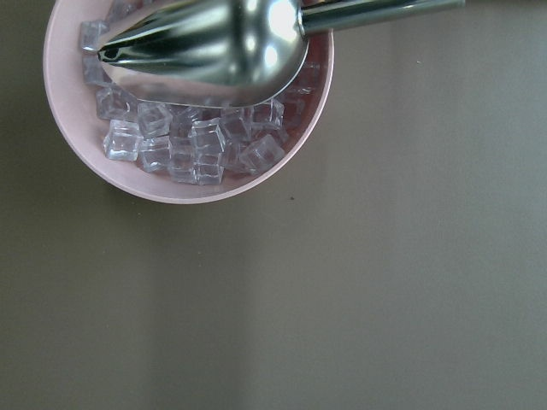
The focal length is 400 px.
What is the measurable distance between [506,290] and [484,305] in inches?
0.90

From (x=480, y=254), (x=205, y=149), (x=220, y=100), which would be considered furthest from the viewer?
(x=480, y=254)

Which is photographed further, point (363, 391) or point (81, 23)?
point (363, 391)

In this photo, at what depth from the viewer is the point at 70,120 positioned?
0.281m

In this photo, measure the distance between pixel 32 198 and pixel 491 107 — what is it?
42.5 centimetres

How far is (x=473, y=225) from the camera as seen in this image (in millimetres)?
345

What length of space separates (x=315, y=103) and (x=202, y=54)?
81 millimetres

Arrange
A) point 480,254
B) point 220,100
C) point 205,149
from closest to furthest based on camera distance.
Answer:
point 220,100, point 205,149, point 480,254

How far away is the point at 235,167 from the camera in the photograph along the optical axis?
0.306m

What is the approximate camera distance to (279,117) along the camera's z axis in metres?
0.298

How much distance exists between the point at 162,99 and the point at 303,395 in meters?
0.278

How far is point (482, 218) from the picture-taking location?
344mm

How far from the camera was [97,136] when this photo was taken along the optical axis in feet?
0.977

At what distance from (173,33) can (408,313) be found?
292 mm

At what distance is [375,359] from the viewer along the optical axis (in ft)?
1.146

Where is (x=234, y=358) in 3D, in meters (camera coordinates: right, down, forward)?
(-0.036, 0.140, 0.357)

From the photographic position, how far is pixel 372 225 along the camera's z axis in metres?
0.350

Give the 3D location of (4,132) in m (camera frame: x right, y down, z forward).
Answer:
(-0.256, -0.067, 0.373)

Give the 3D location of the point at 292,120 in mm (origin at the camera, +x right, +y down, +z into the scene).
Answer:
(14, -65, 305)

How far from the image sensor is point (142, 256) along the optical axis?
36.4 cm

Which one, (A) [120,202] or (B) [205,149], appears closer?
(B) [205,149]

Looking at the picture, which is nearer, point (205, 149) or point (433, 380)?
point (205, 149)

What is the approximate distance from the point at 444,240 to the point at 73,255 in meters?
0.336
